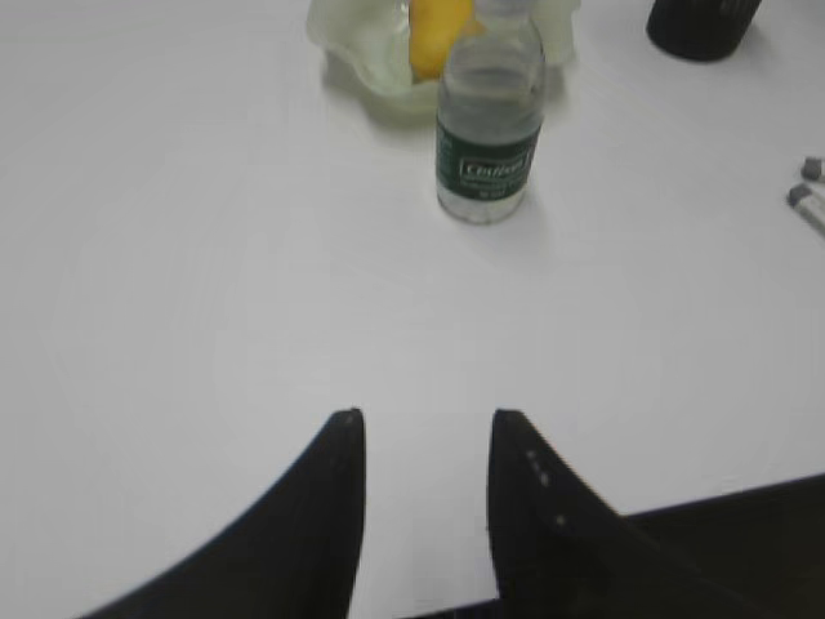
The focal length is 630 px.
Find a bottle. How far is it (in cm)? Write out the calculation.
Pixel: (491, 89)
Endpoints: (439, 109), (542, 113)
Apparent span = √((542 − 439)² + (113 − 109)²) = 103 px
Actual span ≈ 5.9 cm
Depth = focal length × actual span ÷ apparent span = 630 × 5.9 ÷ 103 = 36.1 cm
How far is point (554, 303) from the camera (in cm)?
39.7
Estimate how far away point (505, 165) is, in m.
0.382
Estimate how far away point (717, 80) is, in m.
0.516
